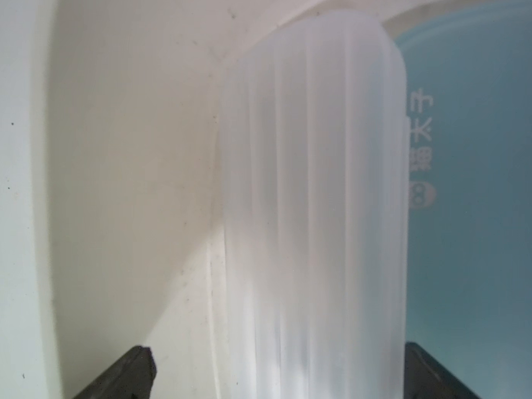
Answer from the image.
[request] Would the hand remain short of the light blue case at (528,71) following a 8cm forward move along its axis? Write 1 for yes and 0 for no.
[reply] 0
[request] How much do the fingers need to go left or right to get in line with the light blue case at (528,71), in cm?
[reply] 8.2cm right
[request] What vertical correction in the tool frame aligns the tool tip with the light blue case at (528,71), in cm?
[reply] 8.8cm up
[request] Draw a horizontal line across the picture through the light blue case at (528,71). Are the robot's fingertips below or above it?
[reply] below
